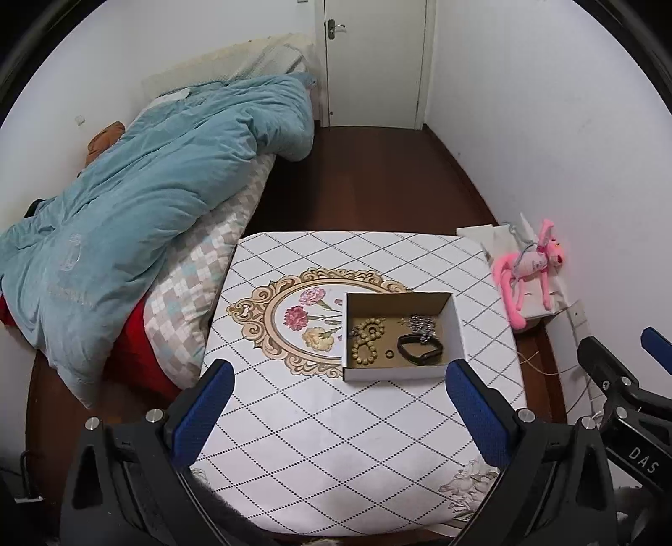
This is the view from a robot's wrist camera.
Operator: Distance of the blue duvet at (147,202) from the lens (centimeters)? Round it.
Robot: roughly 39 centimeters
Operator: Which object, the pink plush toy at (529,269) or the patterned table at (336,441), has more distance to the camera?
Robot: the pink plush toy
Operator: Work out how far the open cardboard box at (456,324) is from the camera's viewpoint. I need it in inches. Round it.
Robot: roughly 14 inches
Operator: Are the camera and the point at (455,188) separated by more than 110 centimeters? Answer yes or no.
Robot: yes
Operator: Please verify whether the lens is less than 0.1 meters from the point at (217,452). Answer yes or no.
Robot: no
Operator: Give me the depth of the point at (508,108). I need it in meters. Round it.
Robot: roughly 0.80 meters
